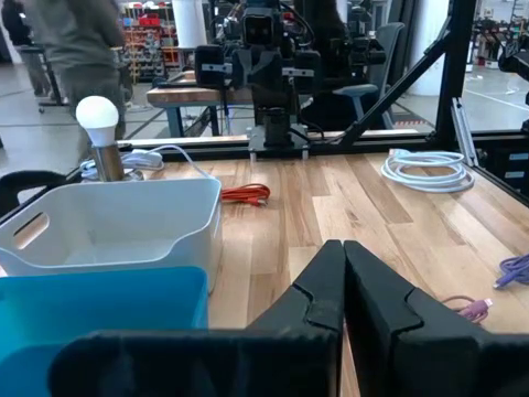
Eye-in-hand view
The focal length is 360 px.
Question: how far r the fingers from the blue bin @ (22, 314)
(A) 328 mm
(B) 169 mm
Answer: A

Question: Is the white bin @ (125, 225) left or right of the robot hand?
(A) left
(B) right
Answer: A

Question: Quick check: fingertips to the white bin @ (125, 225), along the approach axis, how far?
(A) 685 mm
(B) 324 mm
Answer: B

